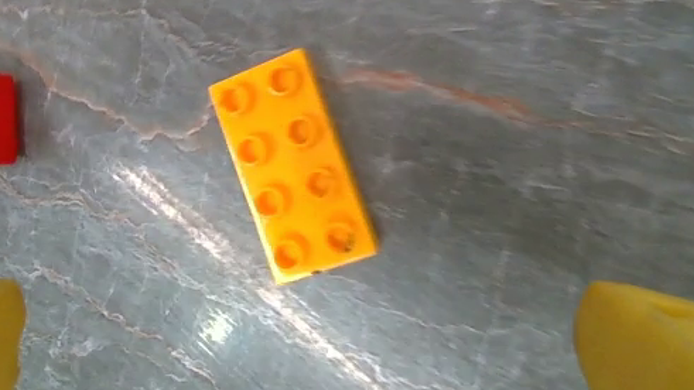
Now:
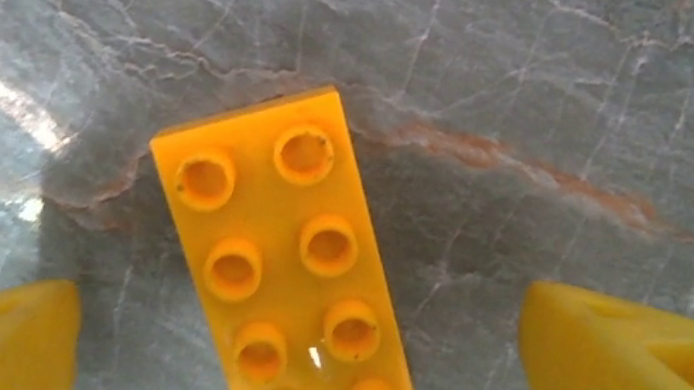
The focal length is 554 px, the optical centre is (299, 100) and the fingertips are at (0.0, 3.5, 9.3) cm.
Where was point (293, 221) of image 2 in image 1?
[280, 117]
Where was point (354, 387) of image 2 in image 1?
[326, 221]
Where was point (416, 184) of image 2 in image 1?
[363, 105]
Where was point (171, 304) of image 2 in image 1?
[230, 194]
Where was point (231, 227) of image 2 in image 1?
[248, 124]
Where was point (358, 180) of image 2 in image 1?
[314, 91]
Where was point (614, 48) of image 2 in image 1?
[470, 7]
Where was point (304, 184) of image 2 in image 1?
[285, 96]
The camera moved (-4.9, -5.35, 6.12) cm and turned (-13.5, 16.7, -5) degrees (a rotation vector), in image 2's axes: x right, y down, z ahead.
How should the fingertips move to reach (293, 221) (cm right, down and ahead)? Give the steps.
Same point in image 1: (280, 117)
Lens distortion: small
Without the rotation = (280, 117) rotated by (13.5, -16.7, 5) degrees = (113, -28)
Parallax in y = -28 - 221 = -249 px
Pixels from centre = -28 - 100 = -128 px
Depth = (focal length × move down - pixels from centre × move ahead) / parallax = (554 × (-5.35) - (-128) × 6.12) / (-249) = (-2963.9 - (-783.36)) / (-249) = -2180.54 / (-249) = 8.8 cm
Right of the camera = (x - centre x) × depth / focal length = (293 - 299) × 8.8 / 554 = -0.1 cm
Down from the camera = (y - centre y) × depth / focal length = (221 - 100) × 8.8 / 554 = 1.9 cm
Offset = (right, down, depth) - fingertips = (-0.1, 1.9, 8.8) - (0.0, 3.5, 9.3) = (-0.1, -1.6, -0.5) cm
Between the fingers? maybe
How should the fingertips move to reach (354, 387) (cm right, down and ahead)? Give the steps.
Same point in image 1: (326, 221)
Lens distortion: small
Without the rotation = (326, 221) rotated by (13.5, -16.7, 5) degrees = (157, 84)
Parallax in y = 84 - 387 = -303 px
Pixels from centre = 84 - 100 = -16 px
Depth = (focal length × move down - pixels from centre × move ahead) / parallax = (554 × (-5.35) - (-16) × 6.12) / (-303) = (-2963.9 - (-97.92)) / (-303) = -2865.98 / (-303) = 9.5 cm
Right of the camera = (x - centre x) × depth / focal length = (354 - 299) × 9.5 / 554 = 0.9 cm
Down from the camera = (y - centre y) × depth / focal length = (387 - 100) × 9.5 / 554 = 4.9 cm
Offset = (right, down, depth) - fingertips = (0.9, 4.9, 9.5) - (0.0, 3.5, 9.3) = (0.9, 1.4, 0.2) cm
Between the fingers? maybe
